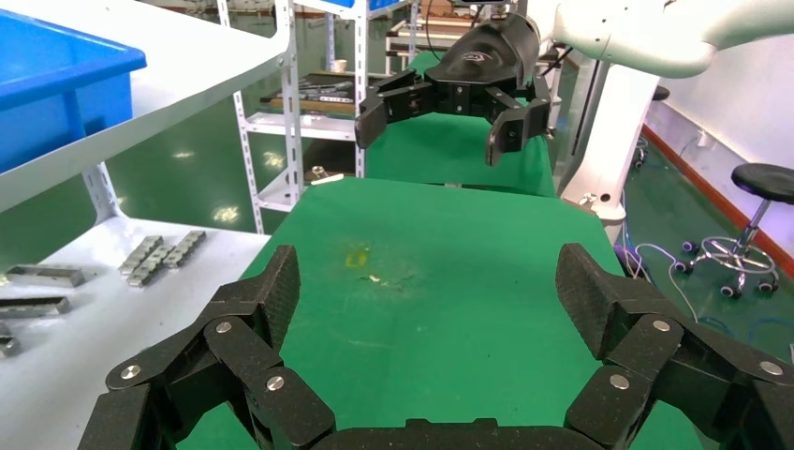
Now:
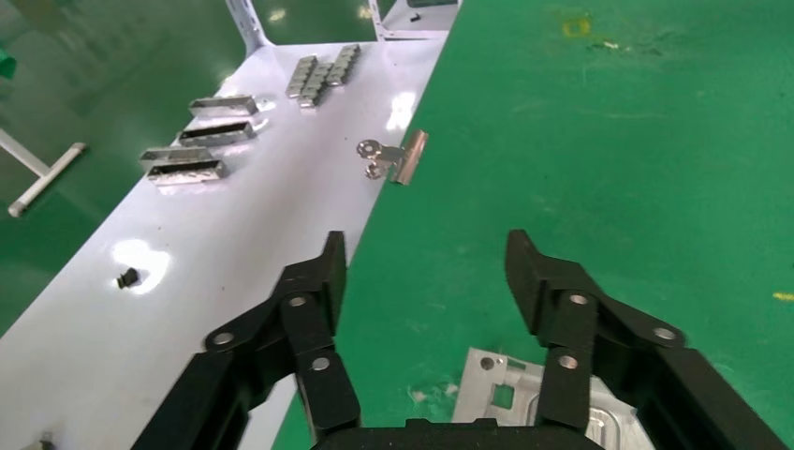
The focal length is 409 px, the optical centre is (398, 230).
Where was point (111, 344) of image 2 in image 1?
out of view
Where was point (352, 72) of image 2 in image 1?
[190, 257]
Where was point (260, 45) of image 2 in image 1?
[114, 215]
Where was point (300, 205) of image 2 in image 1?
[85, 393]
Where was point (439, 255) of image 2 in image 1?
out of view
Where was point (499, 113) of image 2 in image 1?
hidden
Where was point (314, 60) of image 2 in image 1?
[158, 240]
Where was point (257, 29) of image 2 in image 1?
[113, 202]
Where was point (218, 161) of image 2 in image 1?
[11, 339]
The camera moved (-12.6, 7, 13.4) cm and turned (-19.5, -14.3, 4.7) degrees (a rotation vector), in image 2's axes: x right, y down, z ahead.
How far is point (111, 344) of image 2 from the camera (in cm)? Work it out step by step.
Same point in image 1: out of view, so can't triangulate
Depth by eye ≈ 46.9 cm
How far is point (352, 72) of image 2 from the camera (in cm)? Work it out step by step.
Same point in image 1: (190, 257)
Lens distortion: small
With the camera's turn undone = (190, 257) rotated by (19.5, 14.3, -4.7) degrees = (300, 130)
Shift in y = 130 - 72 = 58 px
Pixels from centre = 130 - 230 = -100 px
Depth = (focal length * move down - pixels from centre * move ahead) / shift = (409 * 7 - (-100) * 13.4) / 58 = (2863 - (-1340)) / 58 = 4203 / 58 = 72.5 cm
